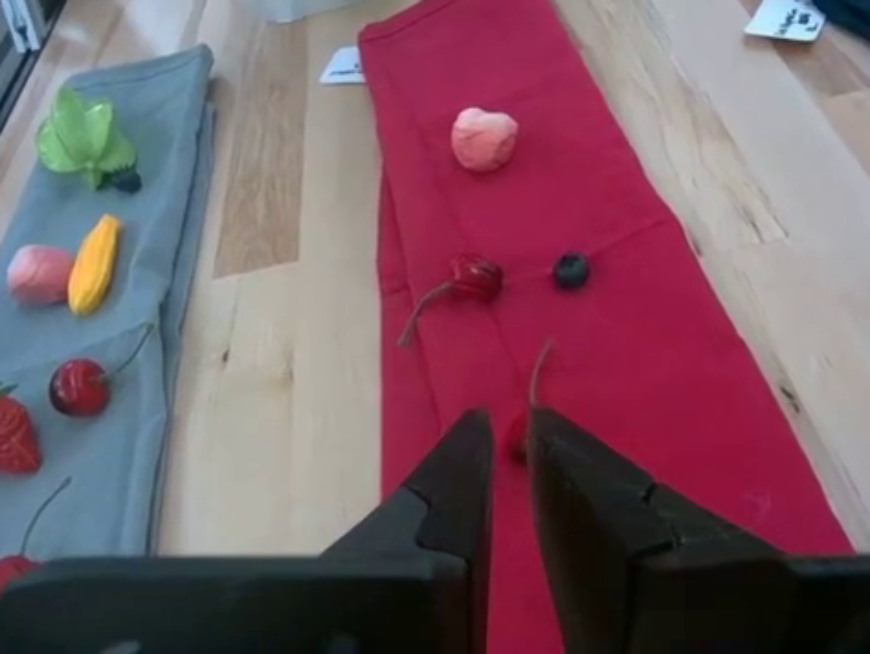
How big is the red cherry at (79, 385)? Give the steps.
Real size ~ 2.4 cm
Endpoints: (79, 359), (79, 416)
Size in the image = 416 - 359 = 57 px
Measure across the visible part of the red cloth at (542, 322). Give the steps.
Real size ~ 14.2 cm
Endpoints: (382, 407), (686, 247)
Size in the image = sqrt((686 - 382)**2 + (407 - 247)**2) = 344 px
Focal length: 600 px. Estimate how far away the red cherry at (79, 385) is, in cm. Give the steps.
Distance = focal length * real size / size in the image = 600 * 2.4 / 57 = 25.3 cm
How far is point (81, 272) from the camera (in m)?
0.297
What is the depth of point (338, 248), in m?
0.295
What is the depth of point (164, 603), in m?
0.035
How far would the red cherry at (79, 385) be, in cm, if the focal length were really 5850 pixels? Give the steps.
Distance = focal length * real size / size in the image = 5850 * 2.4 / 57 = 246.3 cm
